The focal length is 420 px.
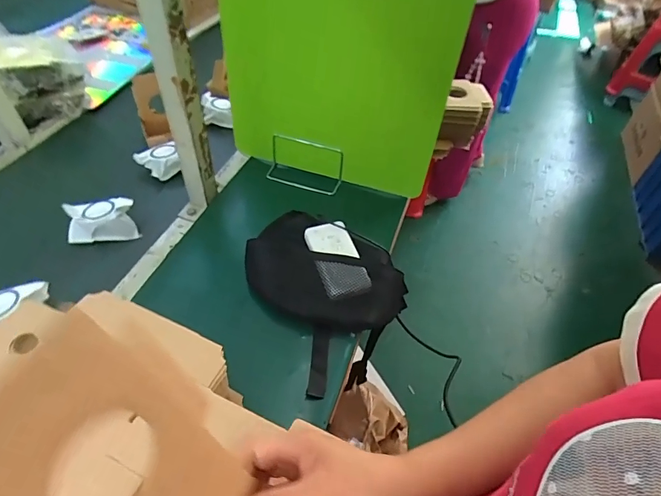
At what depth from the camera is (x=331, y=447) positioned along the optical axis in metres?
0.326

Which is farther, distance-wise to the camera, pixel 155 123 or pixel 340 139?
pixel 155 123

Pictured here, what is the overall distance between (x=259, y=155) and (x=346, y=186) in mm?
205

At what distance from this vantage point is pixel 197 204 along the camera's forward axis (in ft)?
2.577

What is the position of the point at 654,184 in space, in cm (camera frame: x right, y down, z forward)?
(140.9, -27.5, 181.0)

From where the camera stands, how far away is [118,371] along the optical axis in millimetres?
465

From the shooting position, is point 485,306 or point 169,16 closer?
point 169,16

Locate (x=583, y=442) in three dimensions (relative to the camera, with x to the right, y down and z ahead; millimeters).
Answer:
(123, 95, 203)

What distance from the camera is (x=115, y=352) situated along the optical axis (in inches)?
18.64

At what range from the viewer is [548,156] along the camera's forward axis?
2101 mm

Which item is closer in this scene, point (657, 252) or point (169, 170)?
point (169, 170)

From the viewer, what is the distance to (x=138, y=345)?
1.560 feet

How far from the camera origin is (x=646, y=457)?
0.583 ft

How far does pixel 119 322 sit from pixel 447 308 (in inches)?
53.06

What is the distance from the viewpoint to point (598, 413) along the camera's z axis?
21.1cm

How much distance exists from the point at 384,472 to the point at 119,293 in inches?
20.07

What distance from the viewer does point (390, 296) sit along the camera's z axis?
2.180ft

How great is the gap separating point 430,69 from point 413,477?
39.2cm

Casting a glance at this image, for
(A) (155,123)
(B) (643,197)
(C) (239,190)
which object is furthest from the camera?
(B) (643,197)

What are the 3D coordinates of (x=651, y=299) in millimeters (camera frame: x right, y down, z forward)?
(244, 39, 317)

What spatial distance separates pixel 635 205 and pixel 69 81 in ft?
7.795

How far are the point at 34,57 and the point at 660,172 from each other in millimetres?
2257

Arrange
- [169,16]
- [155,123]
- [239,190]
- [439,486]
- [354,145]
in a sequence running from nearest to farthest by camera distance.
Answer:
1. [439,486]
2. [169,16]
3. [354,145]
4. [239,190]
5. [155,123]
